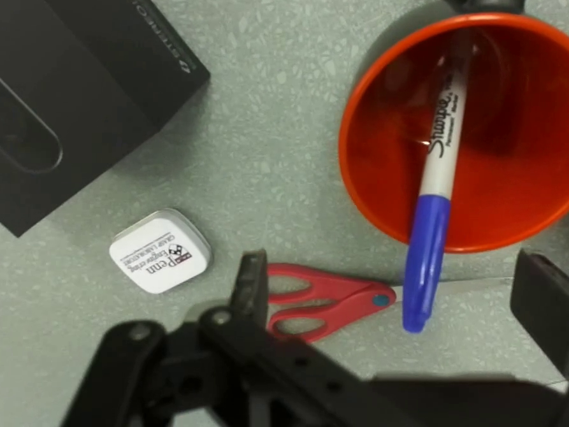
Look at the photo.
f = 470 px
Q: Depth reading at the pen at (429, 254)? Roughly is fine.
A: approx. 7 inches
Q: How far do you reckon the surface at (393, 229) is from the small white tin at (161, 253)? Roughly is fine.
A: approx. 7 inches
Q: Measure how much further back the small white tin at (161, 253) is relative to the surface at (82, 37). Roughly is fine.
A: approx. 5 inches
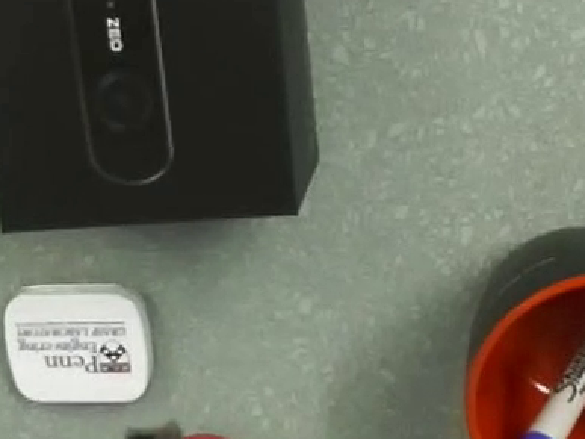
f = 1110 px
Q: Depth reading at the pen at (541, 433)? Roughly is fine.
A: approx. 14 inches
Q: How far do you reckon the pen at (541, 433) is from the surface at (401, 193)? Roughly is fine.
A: approx. 4 inches
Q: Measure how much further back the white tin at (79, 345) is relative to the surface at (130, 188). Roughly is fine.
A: approx. 3 inches
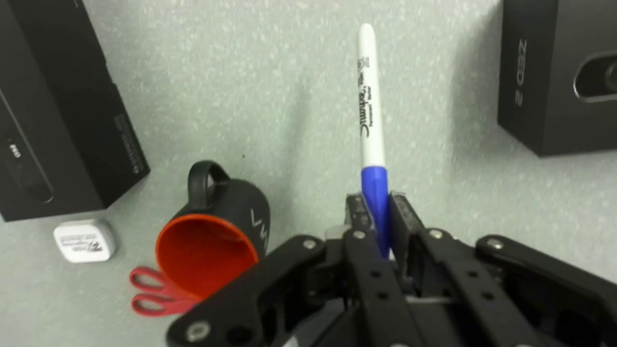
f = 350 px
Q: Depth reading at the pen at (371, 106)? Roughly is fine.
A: approx. 7 inches
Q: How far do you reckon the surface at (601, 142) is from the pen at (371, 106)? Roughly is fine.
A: approx. 6 inches
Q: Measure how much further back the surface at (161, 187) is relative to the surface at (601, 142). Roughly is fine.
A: approx. 6 inches
